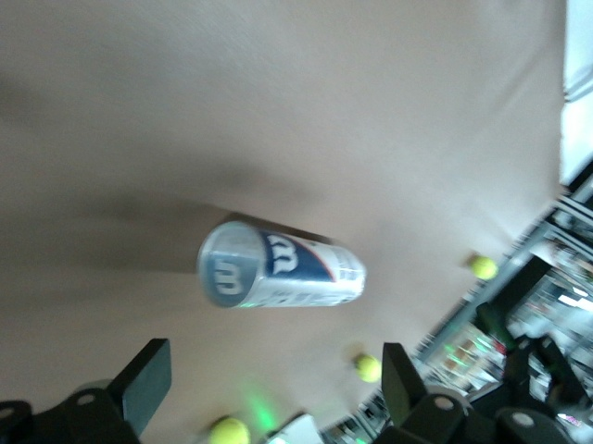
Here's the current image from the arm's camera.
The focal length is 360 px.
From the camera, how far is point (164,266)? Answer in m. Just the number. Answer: 0.322
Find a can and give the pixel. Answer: (278,268)
